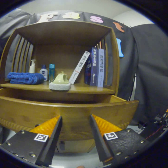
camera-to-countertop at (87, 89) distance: 0.30 m
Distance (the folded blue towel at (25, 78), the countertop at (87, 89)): 0.28 m
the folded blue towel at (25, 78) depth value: 0.27 m
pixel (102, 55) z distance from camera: 0.41 m
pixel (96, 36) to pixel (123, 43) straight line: 0.62 m
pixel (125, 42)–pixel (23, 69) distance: 1.20 m
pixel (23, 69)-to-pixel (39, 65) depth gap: 0.14 m
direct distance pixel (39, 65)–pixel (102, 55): 0.50 m
